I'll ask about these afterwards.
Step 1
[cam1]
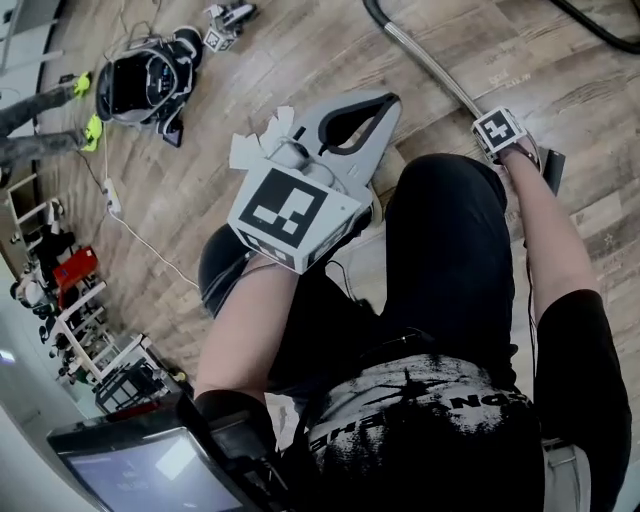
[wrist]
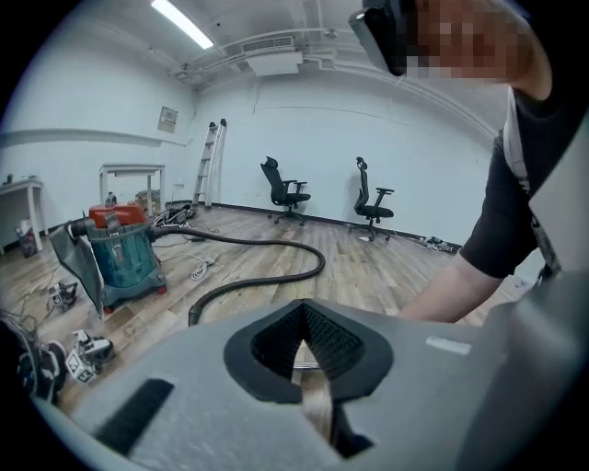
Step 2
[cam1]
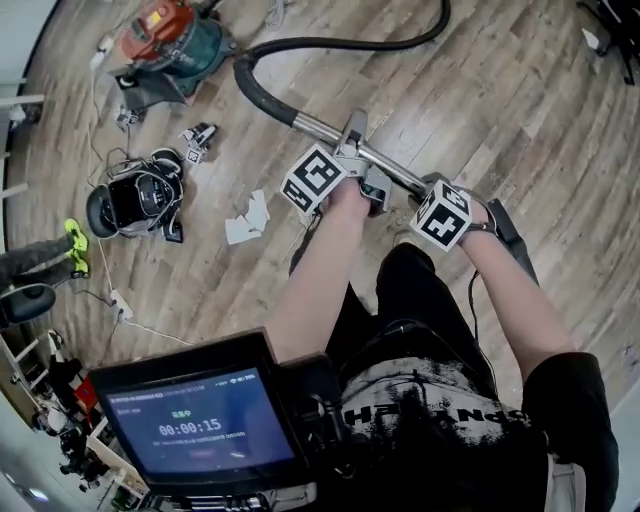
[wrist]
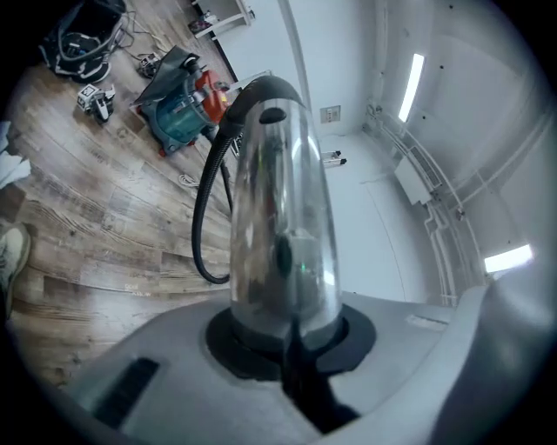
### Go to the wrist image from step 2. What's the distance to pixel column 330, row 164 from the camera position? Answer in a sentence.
The camera sees pixel column 330, row 164 at a depth of 2.80 metres.

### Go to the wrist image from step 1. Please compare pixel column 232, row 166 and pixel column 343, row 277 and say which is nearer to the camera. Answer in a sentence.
Comparing pixel column 232, row 166 with pixel column 343, row 277, the nearer to the camera is pixel column 343, row 277.

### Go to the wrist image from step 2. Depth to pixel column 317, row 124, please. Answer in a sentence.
Pixel column 317, row 124 has a depth from the camera of 2.88 metres.

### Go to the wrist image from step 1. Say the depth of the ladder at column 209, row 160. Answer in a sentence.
Relative to the camera, the ladder at column 209, row 160 sits at a depth of 2.33 metres.

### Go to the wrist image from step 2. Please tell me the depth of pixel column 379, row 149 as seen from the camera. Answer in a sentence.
Pixel column 379, row 149 sits 2.70 metres from the camera.

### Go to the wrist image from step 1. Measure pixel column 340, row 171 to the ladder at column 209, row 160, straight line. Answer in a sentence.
As the crow flies, pixel column 340, row 171 to the ladder at column 209, row 160 is 2.54 metres.

